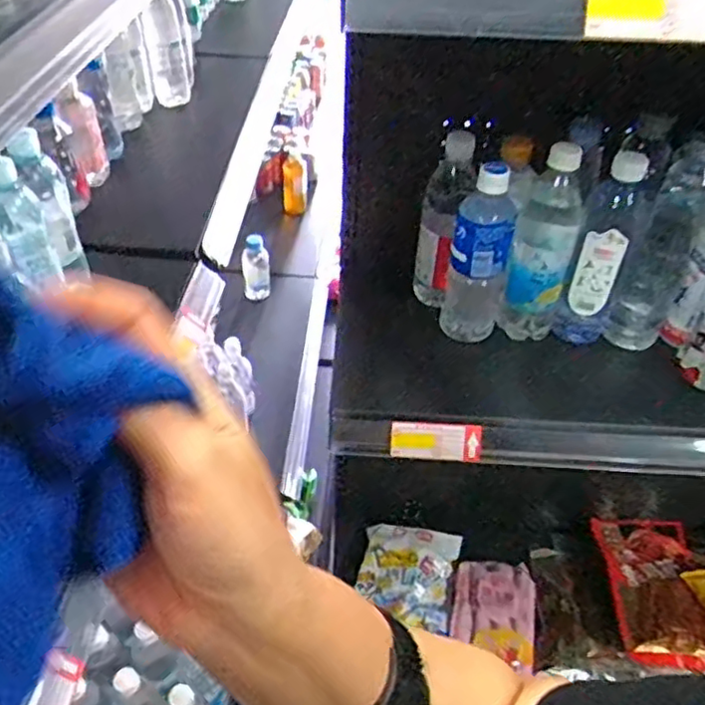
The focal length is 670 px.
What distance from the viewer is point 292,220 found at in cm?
191.7

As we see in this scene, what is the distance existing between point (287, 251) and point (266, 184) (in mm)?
198

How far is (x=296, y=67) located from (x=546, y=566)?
6.660 ft

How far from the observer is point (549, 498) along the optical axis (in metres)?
1.16

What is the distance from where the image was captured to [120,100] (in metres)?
1.13

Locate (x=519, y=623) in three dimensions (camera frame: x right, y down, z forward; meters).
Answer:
(0.265, 0.431, 1.066)

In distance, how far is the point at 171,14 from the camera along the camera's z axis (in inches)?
44.77

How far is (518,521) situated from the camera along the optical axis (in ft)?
3.85

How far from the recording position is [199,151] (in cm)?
127.0

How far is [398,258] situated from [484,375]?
0.586ft

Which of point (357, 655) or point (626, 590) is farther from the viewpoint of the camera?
point (626, 590)

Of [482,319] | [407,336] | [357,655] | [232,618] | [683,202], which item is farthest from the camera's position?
[407,336]

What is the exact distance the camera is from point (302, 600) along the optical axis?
263 millimetres

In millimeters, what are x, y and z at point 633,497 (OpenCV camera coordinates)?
(475, 245, 1137)

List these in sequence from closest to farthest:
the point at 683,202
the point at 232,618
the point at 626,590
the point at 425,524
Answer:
1. the point at 232,618
2. the point at 683,202
3. the point at 626,590
4. the point at 425,524

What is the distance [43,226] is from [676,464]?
69.0cm

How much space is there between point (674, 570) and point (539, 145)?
79.7 centimetres

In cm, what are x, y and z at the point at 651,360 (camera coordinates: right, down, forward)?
(33.2, 0.9, 74.8)

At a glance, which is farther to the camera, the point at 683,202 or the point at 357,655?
the point at 683,202

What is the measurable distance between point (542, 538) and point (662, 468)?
1.715 ft

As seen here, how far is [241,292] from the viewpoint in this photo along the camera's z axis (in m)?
1.64

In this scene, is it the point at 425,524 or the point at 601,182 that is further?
the point at 425,524

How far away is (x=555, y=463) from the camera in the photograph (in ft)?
2.32
